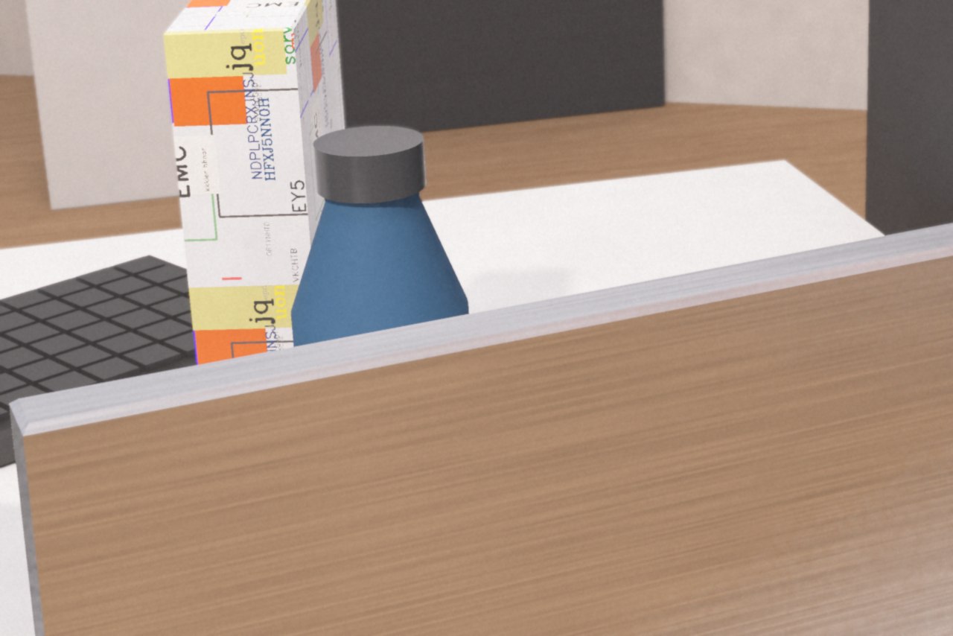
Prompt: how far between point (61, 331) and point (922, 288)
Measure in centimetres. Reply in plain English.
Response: I'd say 61.3 cm.

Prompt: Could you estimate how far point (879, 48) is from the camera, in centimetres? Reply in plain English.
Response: I'd estimate 107.6 cm.

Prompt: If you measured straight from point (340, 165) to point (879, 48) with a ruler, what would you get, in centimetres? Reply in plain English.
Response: 57.0 cm or so.

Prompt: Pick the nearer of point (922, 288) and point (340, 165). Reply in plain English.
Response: The closer one is point (922, 288).

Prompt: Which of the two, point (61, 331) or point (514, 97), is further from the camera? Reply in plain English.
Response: Probably point (514, 97).

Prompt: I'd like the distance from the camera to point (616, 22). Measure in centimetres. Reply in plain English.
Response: Depth: 374.7 cm.

